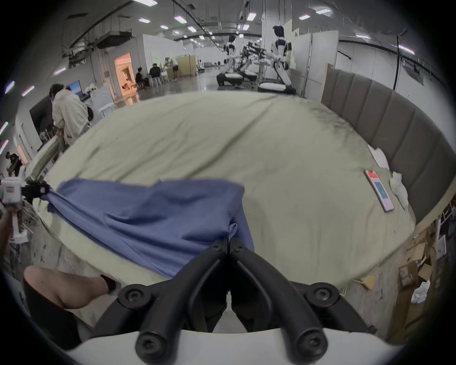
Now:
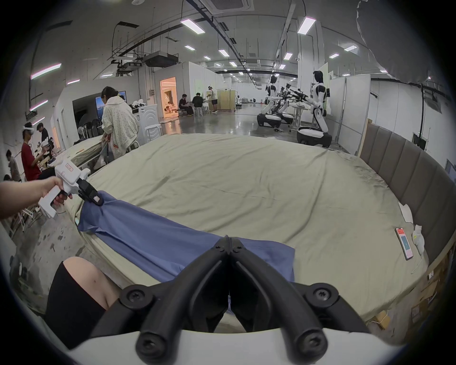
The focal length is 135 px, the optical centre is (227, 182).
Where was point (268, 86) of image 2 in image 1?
[226, 45]
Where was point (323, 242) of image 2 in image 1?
[238, 179]
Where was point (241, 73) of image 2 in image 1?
[201, 38]
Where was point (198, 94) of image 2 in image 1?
[155, 65]
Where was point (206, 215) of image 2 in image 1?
[115, 168]
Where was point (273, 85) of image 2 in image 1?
[231, 43]
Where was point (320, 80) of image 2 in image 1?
[281, 35]
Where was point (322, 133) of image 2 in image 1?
[284, 86]
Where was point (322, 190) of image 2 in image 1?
[254, 125]
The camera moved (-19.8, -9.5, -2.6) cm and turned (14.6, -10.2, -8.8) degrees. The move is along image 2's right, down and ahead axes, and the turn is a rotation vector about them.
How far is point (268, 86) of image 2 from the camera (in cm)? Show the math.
Same point in image 1: (226, 45)
Lens distortion: too large to triangulate
Depth ≈ 305.9 cm
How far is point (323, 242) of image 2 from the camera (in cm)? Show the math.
Same point in image 1: (238, 179)
Lens distortion: too large to triangulate
Depth ≈ 28.4 cm
